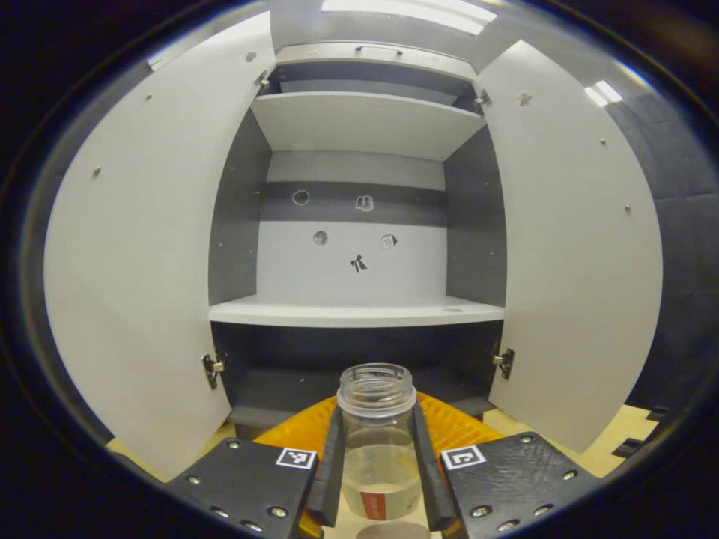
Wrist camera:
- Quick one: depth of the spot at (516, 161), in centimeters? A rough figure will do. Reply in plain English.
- The estimated depth of the spot at (516, 161) from the camera is 30 cm.
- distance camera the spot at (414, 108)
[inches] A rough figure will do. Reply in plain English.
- Seen from the camera, the spot at (414, 108) lies at a depth of 15 in.
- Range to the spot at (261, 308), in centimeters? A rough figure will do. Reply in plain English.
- The spot at (261, 308) lies at roughly 38 cm from the camera.
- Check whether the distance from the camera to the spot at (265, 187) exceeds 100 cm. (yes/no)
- No
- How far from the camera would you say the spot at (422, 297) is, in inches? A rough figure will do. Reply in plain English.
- The camera sees the spot at (422, 297) at a depth of 25 in.
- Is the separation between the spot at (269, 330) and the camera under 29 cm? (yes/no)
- No
